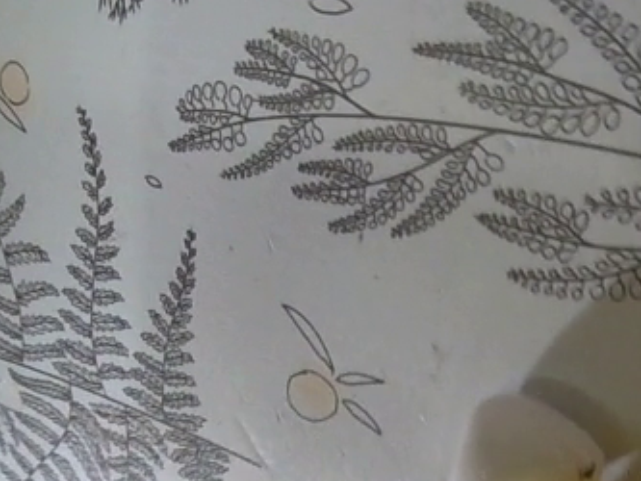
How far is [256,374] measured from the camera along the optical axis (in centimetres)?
11.3

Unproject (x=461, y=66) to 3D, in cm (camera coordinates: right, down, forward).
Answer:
(1.7, -2.1, 9.1)

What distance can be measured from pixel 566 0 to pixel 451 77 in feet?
0.052

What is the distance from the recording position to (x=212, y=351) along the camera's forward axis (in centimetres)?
11.7

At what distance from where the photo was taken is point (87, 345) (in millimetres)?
131

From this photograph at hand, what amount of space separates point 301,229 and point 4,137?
0.061 meters

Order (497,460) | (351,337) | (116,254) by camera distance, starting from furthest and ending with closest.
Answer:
(116,254) > (351,337) > (497,460)

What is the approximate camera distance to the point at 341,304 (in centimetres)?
10.4

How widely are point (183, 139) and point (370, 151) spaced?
31 mm

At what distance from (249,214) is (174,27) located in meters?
0.029

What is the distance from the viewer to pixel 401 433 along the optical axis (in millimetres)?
102

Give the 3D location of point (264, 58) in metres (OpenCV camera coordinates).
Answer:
(-0.008, -0.025, 0.105)

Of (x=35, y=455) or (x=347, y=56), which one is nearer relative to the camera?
(x=347, y=56)

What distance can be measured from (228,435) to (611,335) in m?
0.061

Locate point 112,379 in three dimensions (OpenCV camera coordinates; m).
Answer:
(-0.035, 0.024, 0.129)

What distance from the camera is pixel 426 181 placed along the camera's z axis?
95 millimetres

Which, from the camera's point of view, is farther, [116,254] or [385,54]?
[116,254]

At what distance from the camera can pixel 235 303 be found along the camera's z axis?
11.3 centimetres

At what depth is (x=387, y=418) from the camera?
0.103m

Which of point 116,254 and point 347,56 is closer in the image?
point 347,56

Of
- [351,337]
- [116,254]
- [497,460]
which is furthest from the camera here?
[116,254]

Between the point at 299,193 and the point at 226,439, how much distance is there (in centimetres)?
4.2

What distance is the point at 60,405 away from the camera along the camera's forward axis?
137mm
